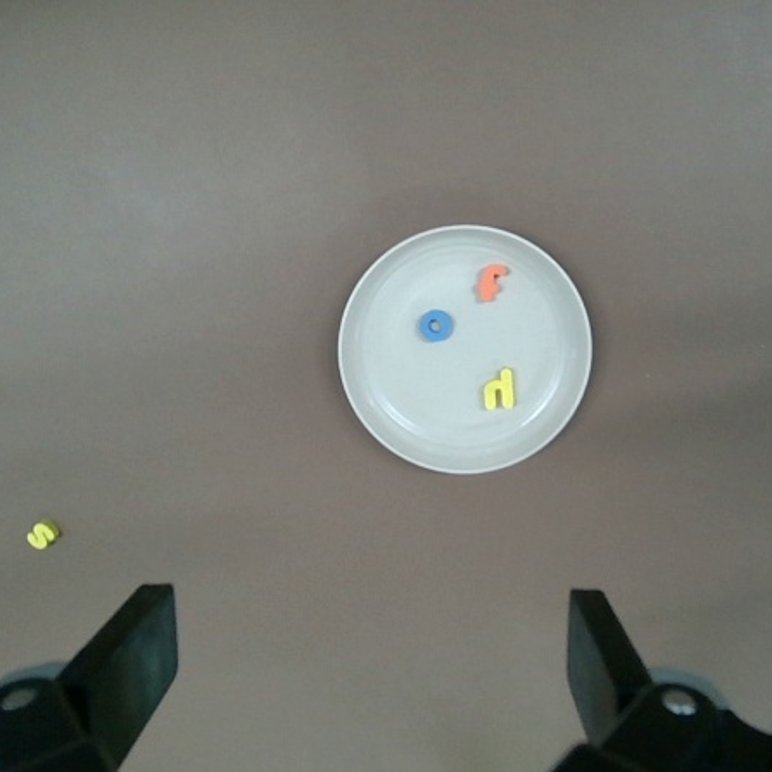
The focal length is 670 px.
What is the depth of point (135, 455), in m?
0.585
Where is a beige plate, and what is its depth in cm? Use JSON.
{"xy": [415, 406], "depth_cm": 55.5}
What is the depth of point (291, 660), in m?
0.616
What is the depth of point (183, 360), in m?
0.565
